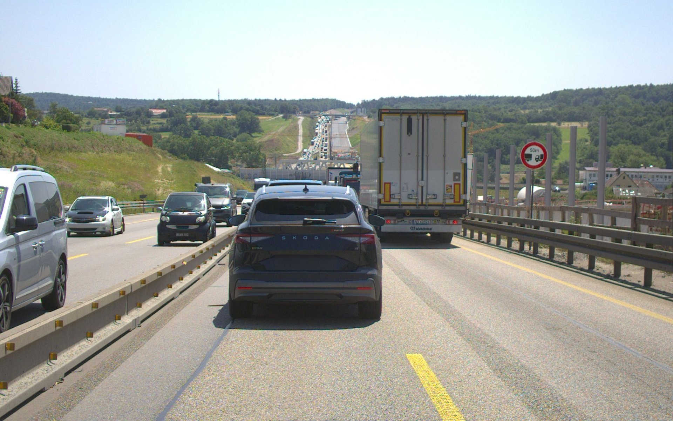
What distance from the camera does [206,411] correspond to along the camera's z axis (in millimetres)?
8255

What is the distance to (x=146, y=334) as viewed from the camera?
42.0 ft

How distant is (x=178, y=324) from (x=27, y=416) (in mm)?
5587

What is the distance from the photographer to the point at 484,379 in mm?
9904

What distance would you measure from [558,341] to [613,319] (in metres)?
2.59

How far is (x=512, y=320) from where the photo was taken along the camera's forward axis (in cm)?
1460

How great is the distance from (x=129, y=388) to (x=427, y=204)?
2561 cm

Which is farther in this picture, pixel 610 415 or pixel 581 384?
pixel 581 384

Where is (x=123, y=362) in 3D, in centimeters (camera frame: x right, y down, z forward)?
(-187, 138, 1066)

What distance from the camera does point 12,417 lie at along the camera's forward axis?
7.75 metres

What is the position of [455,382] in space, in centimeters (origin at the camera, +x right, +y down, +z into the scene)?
(98, 142, 972)

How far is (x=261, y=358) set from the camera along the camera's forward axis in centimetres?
1103

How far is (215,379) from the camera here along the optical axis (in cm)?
966

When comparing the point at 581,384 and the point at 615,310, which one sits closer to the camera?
the point at 581,384

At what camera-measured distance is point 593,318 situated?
1503 cm

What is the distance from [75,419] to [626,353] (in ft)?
19.2

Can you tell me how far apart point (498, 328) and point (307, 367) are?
12.8ft

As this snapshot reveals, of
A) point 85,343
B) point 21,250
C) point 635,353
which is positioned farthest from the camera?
point 21,250

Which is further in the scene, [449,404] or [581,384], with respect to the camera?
[581,384]

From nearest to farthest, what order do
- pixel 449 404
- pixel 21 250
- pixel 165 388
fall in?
pixel 449 404, pixel 165 388, pixel 21 250

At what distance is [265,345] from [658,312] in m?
6.29

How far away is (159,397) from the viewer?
8.95 metres

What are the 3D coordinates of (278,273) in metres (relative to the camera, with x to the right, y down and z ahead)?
(-0.62, 0.74, 13.21)
